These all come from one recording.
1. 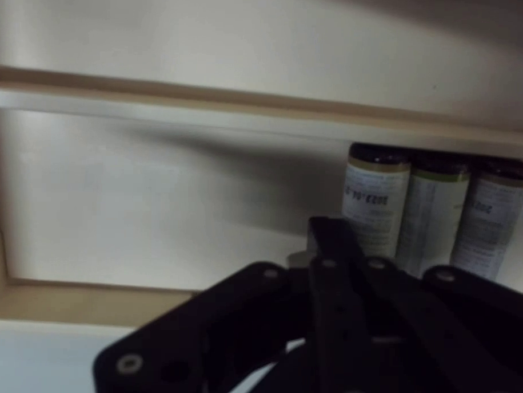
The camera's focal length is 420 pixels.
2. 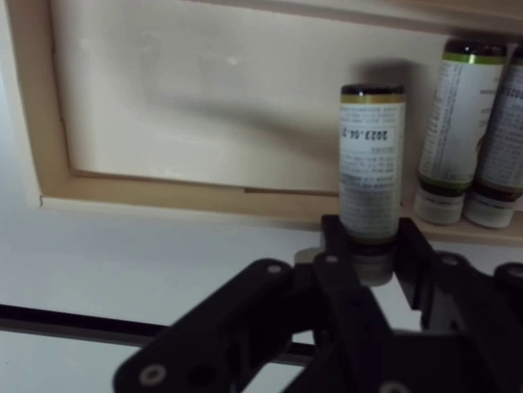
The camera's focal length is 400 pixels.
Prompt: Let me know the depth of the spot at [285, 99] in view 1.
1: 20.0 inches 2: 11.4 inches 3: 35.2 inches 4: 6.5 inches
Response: 4

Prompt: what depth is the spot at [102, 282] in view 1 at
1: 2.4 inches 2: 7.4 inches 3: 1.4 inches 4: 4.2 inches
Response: 2

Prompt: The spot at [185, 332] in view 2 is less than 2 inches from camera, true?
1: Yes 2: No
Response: 2

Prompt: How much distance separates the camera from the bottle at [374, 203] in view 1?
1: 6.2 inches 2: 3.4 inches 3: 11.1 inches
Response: 1

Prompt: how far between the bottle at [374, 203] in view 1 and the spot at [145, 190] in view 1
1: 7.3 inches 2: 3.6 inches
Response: 2

